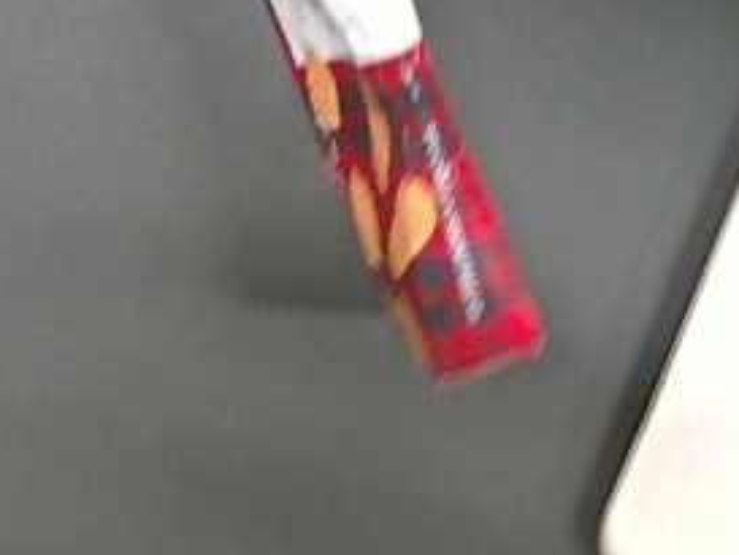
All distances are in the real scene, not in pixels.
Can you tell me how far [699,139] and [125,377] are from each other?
27.7cm

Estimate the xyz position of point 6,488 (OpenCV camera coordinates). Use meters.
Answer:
(-0.168, 0.098, 0.470)

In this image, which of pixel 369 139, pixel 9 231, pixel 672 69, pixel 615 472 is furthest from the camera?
pixel 615 472

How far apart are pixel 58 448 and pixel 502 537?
8.54 inches

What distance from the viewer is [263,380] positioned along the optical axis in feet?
1.567

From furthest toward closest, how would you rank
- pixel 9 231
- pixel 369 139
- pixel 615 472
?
pixel 615 472, pixel 9 231, pixel 369 139

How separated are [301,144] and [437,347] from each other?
12.2 cm

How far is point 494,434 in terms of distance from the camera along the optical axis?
50.2cm

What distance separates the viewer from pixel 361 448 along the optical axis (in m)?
0.493

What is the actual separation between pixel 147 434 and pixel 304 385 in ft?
0.249

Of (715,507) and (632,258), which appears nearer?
(632,258)

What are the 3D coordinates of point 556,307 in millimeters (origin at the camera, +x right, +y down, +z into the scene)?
(84, 14, 492)

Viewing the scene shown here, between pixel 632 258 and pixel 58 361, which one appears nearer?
pixel 58 361

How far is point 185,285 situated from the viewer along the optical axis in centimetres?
46.2

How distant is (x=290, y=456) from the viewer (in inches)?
19.22

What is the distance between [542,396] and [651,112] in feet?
0.449

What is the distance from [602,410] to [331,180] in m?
0.171

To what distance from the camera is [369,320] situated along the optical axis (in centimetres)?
47.9

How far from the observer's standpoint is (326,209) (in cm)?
46.4

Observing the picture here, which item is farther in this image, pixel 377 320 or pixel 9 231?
pixel 377 320

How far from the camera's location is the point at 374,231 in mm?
418

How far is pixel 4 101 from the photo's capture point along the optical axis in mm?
431

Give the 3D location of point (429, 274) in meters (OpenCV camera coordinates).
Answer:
(0.020, -0.001, 0.373)
